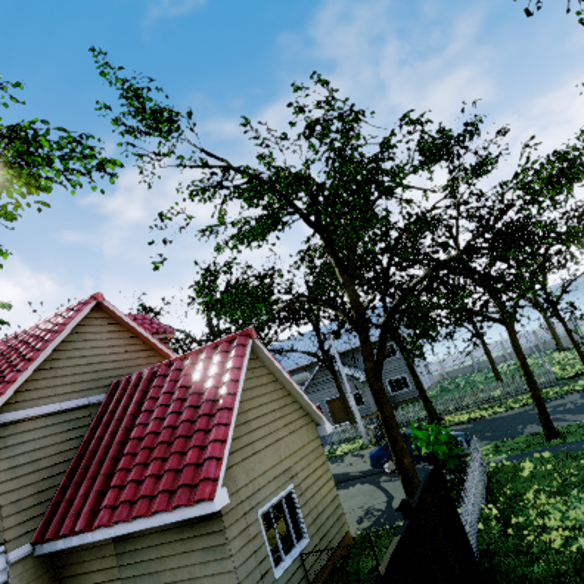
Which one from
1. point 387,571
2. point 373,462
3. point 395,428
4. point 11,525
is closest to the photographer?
point 387,571

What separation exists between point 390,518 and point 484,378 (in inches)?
1228

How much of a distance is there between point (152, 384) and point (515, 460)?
12.7 m

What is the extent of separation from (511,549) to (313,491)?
5040 millimetres

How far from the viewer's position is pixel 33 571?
11.4 meters

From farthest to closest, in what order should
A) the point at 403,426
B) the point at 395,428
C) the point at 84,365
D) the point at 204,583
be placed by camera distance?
the point at 403,426
the point at 84,365
the point at 395,428
the point at 204,583

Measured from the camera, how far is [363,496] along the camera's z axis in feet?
65.6

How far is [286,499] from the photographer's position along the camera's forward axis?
42.1 feet

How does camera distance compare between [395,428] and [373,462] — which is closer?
[395,428]

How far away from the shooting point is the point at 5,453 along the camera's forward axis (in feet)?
38.1

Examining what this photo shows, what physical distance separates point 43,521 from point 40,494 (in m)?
0.65

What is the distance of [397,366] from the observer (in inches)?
1743

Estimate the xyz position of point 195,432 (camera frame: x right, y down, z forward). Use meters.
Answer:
(-2.25, 3.20, 11.24)

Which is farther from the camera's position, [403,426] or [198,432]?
[403,426]

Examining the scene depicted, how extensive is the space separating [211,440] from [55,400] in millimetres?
5444

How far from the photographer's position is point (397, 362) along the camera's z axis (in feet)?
145

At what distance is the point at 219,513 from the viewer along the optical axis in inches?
398

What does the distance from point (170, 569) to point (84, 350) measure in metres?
6.99

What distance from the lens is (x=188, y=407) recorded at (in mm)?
12059

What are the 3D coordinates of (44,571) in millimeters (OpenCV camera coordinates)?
(-5816, 6480, 11628)

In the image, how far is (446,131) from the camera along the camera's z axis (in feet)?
57.3

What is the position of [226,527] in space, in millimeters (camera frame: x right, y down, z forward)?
(-1358, 4724, 10109)

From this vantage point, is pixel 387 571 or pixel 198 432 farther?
pixel 198 432
